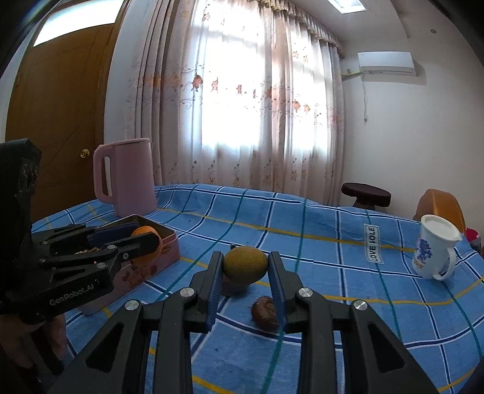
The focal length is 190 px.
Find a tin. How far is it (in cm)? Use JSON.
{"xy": [169, 239], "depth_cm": 27.1}
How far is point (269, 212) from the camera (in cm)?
41.5
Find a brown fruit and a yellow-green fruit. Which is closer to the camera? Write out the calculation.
Brown fruit: at (265, 308), depth ≈ 17.4 cm
Yellow-green fruit: at (246, 268), depth ≈ 10.6 cm
Depths: 10.6 < 17.4
Closer to the camera: yellow-green fruit
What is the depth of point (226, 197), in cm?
47.3
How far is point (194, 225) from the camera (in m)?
0.420
